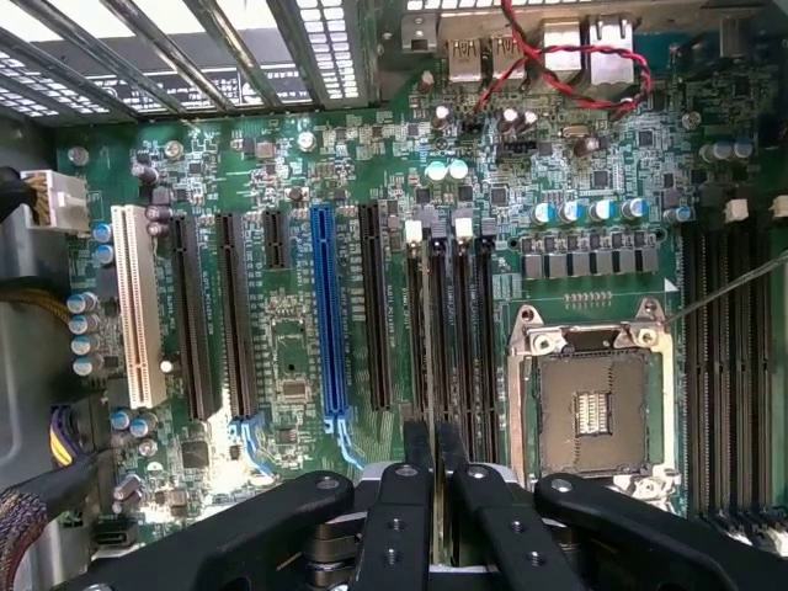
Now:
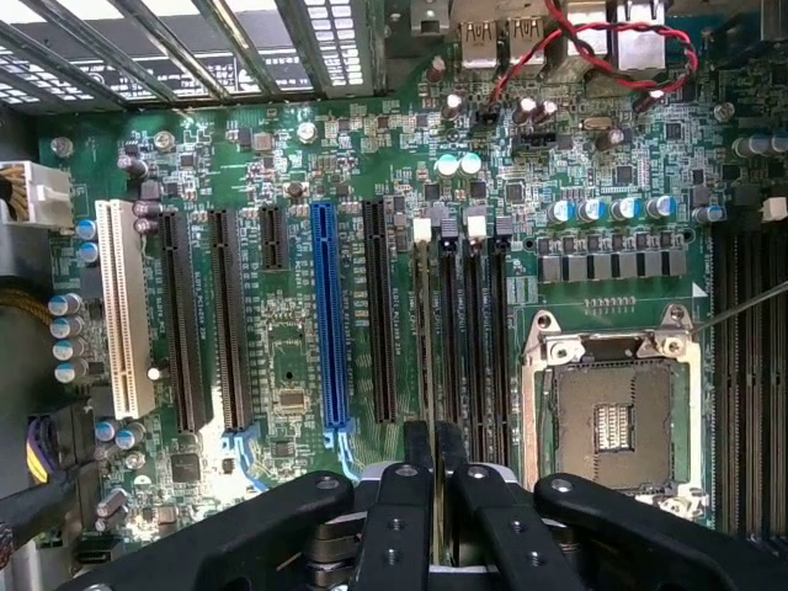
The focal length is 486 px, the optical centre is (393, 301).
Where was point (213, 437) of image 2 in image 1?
[221, 425]
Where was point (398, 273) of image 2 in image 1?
[392, 272]
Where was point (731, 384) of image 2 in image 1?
[701, 372]
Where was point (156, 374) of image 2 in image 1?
[169, 367]
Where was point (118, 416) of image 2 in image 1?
[133, 406]
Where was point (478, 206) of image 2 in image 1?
[465, 208]
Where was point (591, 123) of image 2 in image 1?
[569, 131]
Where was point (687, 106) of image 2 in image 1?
[658, 115]
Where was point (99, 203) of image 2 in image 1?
[114, 208]
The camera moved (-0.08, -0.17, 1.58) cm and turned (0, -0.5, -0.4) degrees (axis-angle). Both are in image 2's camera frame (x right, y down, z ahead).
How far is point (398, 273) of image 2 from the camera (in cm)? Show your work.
In image 1: (392, 272)
Lens distortion: small
With the camera's turn undone = (392, 272) rotated by (0, 0.5, 0.4) degrees = (396, 272)
Parallax in x = 396 - 398 = -2 px, too small to triangulate
Estimated depth: about 20.3 cm
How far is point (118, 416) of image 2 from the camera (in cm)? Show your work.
In image 1: (133, 406)
Lens distortion: small
With the camera's turn undone = (133, 406) rotated by (0, 0.5, 0.4) degrees = (138, 404)
Parallax in x = 138 - 118 = 20 px
Pixels from centre = 138 - 393 = -255 px
Depth = (focal length * move right - pixels from centre * move ahead) / parallax = (486 * (-0.08) - (-255) * 1.58) / 20 = (-38.88 - (-402.9)) / 20 = 364.02 / 20 = 18.2 cm
